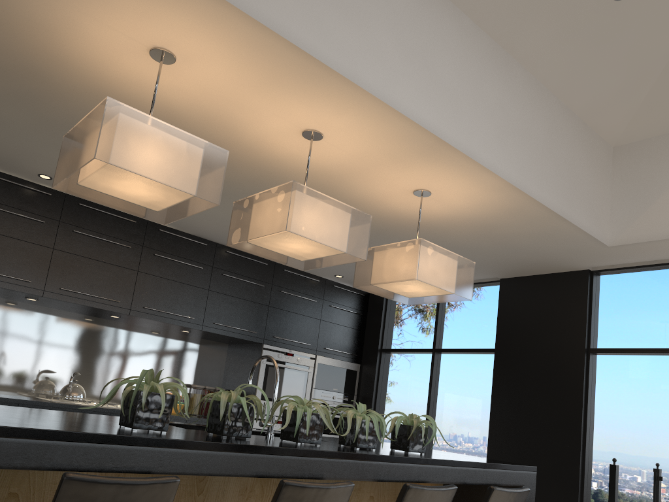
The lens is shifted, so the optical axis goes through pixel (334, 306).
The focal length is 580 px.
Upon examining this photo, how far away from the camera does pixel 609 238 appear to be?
174 inches

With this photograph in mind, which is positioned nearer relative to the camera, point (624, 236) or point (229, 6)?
point (229, 6)

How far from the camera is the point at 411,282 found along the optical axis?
3.54 meters

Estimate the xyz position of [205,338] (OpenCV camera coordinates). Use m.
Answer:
(-1.40, 0.35, 6.25)

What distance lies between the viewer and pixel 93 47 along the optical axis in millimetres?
2669

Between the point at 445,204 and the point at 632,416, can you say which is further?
the point at 632,416

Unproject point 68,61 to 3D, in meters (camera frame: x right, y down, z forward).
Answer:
(-1.30, -1.19, 2.81)

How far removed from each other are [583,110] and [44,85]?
138 inches

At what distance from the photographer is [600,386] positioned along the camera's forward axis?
4.83 metres

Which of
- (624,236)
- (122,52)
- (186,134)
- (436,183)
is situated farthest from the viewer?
(624,236)

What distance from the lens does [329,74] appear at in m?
2.65

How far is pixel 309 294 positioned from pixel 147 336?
1.76 meters

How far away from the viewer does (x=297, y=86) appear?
277cm

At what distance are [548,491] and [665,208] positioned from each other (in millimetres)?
2442

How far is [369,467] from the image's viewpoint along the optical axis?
8.49 ft

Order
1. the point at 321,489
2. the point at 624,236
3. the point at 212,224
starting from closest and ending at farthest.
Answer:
the point at 321,489 → the point at 624,236 → the point at 212,224

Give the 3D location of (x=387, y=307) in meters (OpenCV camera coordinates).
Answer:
(0.62, 0.01, 6.83)

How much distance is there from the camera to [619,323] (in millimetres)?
4829

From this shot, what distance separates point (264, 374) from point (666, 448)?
11.9 feet

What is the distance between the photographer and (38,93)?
3.17m

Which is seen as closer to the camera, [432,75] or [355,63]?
[355,63]

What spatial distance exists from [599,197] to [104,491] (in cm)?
400

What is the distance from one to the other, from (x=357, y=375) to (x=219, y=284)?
6.85 feet
